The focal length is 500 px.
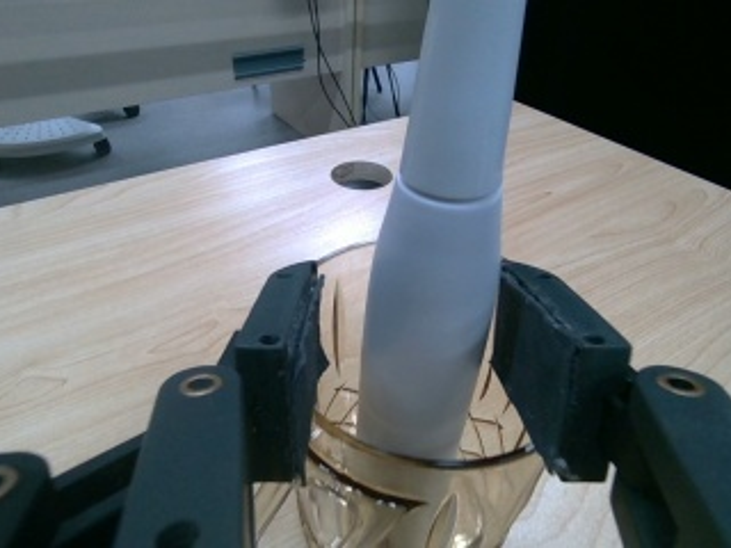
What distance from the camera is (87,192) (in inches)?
14.20

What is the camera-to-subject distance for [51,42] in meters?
1.049

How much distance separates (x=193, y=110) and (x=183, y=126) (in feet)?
0.513

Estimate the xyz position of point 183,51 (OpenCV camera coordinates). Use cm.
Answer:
(-44.9, -55.0, 121.0)

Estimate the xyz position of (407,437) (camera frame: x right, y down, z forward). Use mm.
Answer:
(9, 35, 105)

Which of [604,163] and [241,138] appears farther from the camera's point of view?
[241,138]

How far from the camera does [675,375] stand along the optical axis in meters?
0.068

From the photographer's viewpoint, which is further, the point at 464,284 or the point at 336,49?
the point at 336,49

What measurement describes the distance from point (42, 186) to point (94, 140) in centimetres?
23.9

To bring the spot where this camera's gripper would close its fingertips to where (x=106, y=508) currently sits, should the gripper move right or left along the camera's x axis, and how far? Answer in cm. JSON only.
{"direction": "left", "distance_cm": 4.1}

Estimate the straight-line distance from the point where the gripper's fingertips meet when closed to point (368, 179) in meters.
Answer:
0.294

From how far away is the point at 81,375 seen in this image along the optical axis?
0.231 m

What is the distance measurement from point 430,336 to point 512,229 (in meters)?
0.273

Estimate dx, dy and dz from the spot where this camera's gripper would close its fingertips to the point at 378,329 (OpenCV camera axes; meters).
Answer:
(-0.006, 0.009, -0.015)

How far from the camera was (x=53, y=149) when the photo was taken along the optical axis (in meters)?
1.535

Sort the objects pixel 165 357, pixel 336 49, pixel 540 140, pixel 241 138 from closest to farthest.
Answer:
pixel 165 357 < pixel 540 140 < pixel 336 49 < pixel 241 138

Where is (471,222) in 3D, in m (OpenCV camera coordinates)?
(0.018, -0.009, 0.083)

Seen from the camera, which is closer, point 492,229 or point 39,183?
point 492,229

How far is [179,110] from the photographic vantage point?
1945 millimetres

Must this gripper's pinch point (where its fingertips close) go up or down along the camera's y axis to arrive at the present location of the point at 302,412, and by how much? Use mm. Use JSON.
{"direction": "down", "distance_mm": 20}

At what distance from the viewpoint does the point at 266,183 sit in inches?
15.09

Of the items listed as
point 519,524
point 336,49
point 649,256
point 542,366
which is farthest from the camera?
point 336,49

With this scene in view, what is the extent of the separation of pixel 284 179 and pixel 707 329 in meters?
0.296

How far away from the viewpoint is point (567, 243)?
0.337 meters

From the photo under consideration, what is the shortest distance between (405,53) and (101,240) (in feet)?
4.912

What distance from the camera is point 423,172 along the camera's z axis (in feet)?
0.268

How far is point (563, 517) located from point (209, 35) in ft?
4.357
